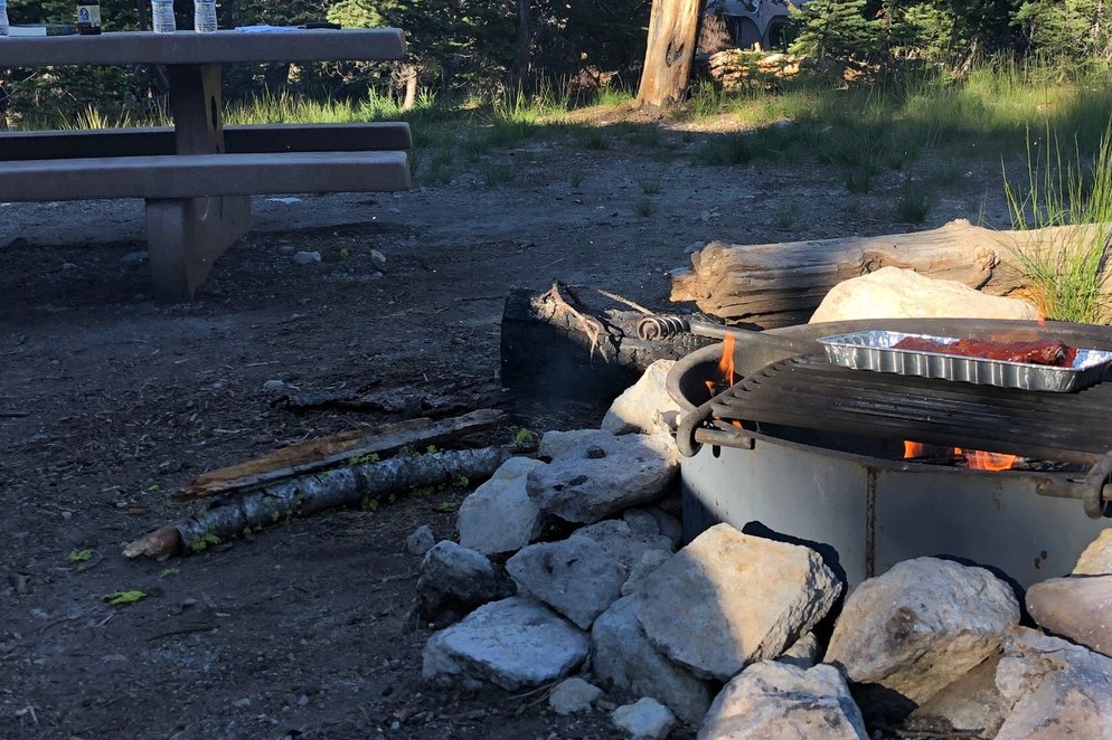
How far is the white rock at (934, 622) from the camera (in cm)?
235.7
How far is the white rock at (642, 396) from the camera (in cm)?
340.6
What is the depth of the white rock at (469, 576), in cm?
272.5
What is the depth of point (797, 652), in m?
2.449
